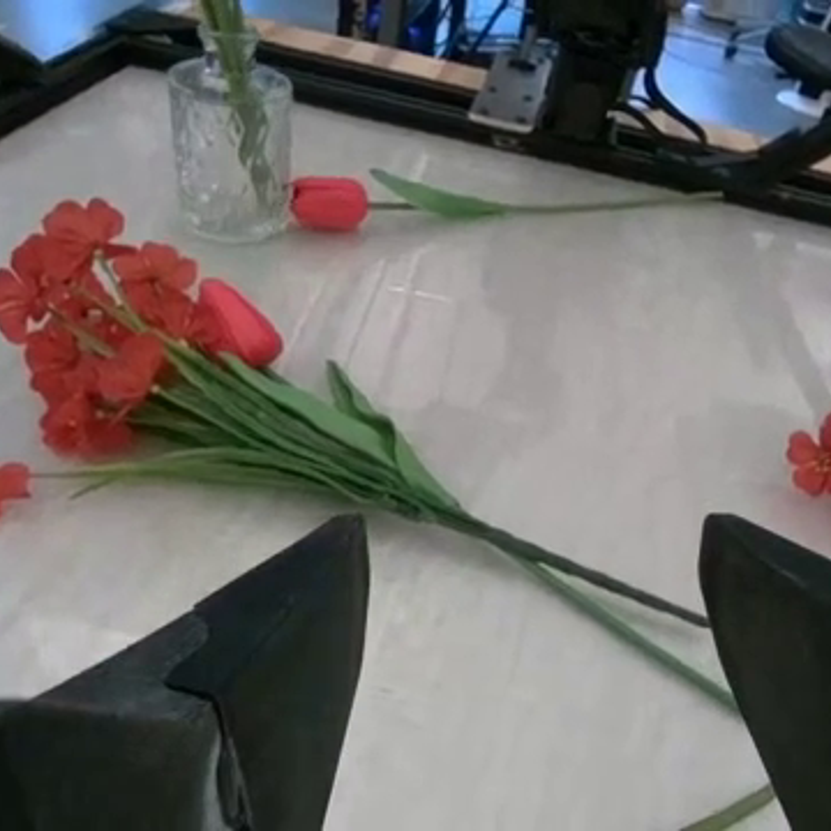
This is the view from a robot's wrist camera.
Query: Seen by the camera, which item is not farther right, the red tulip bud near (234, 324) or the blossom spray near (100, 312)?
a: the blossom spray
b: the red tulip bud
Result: a
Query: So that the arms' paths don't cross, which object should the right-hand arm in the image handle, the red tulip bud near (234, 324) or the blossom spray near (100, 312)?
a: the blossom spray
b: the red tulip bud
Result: b
